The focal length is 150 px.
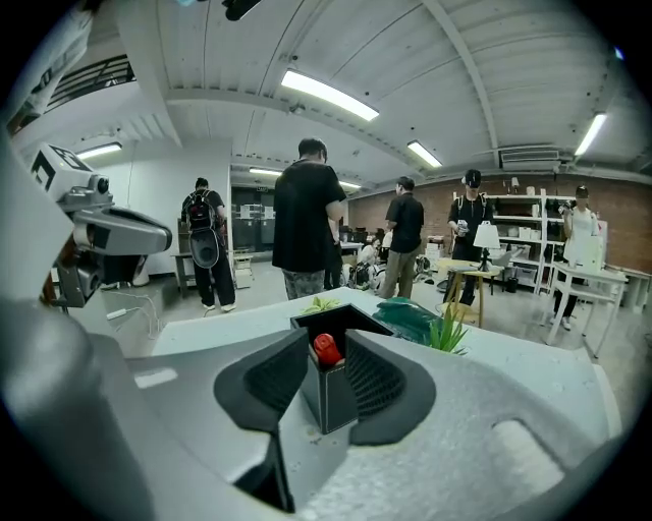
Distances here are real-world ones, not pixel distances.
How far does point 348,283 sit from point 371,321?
8.011 feet

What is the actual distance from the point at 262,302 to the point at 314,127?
298.4cm

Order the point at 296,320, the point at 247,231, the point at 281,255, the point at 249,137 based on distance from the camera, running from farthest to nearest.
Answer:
1. the point at 247,231
2. the point at 249,137
3. the point at 281,255
4. the point at 296,320

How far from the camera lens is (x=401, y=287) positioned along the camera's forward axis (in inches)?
72.02

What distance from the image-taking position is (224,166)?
2.36 meters

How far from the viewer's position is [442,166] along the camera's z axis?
3.00m

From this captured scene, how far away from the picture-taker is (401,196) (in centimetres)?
158.2

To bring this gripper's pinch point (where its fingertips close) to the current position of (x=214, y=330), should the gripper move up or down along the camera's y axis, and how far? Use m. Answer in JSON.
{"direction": "down", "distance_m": 0.135}

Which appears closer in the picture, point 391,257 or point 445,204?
point 391,257

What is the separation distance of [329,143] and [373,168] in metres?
1.61

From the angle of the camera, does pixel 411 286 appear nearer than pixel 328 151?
Yes

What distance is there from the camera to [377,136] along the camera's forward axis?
92.85 inches

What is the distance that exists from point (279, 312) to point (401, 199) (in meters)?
1.69

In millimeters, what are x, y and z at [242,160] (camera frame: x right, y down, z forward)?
(-1950, -2233, 3038)

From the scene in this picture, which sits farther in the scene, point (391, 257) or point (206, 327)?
point (391, 257)

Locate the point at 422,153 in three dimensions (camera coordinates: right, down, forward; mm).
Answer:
(1662, -1761, 2118)

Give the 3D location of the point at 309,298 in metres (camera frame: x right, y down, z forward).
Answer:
(-0.057, 0.149, 0.511)

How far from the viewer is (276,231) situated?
908mm

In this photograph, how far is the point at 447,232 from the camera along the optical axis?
3.26 m

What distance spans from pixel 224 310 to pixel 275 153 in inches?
129.60

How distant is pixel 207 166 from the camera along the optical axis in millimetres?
2185

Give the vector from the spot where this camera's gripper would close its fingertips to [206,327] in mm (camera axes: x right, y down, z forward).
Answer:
(-301, 133, 211)

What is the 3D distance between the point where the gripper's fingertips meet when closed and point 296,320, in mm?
77

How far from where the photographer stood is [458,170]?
2785 mm

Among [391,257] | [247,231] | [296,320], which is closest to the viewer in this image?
[296,320]

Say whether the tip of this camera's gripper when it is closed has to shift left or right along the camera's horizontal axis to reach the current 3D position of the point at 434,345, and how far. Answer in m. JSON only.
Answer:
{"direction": "right", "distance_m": 0.170}

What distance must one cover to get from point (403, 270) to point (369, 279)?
0.84m
